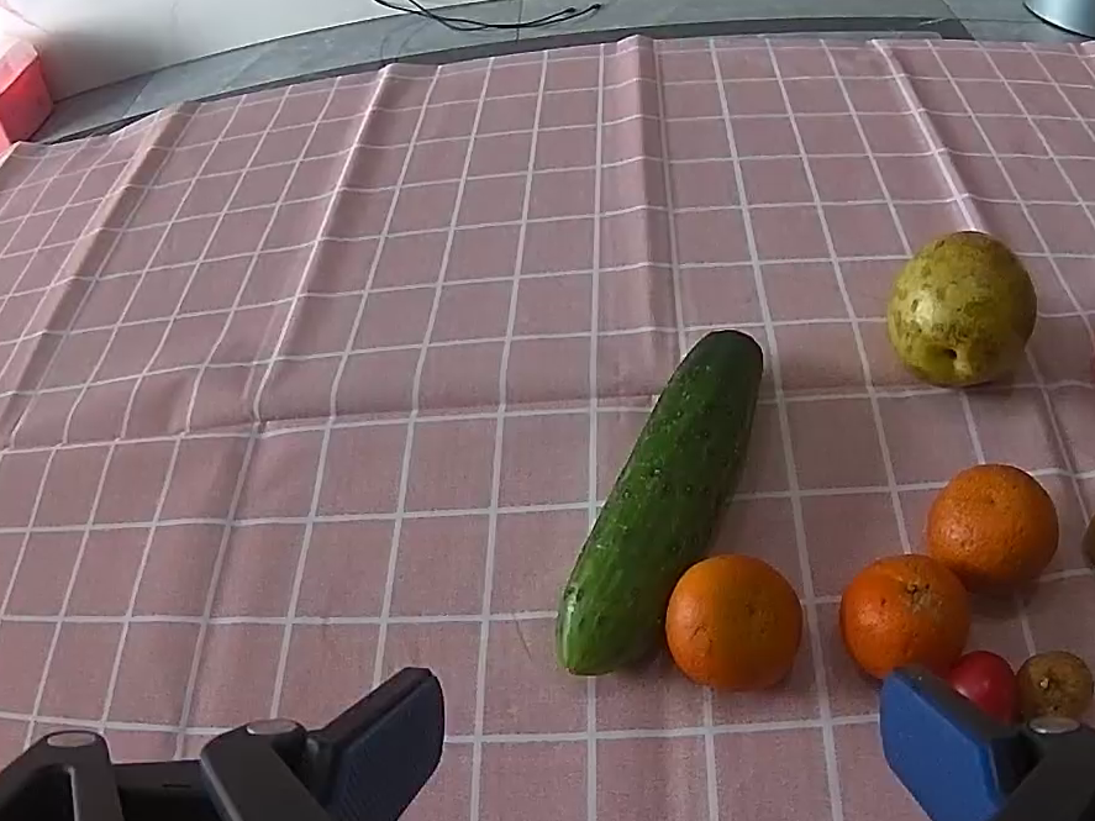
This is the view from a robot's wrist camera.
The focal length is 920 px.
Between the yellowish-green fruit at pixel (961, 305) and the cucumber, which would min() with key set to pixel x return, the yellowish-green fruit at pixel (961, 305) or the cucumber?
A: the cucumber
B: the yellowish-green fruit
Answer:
A
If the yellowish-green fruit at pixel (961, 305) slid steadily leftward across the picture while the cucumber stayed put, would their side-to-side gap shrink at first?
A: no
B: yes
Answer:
B
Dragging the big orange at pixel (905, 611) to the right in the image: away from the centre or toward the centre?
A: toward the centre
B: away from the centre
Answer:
B
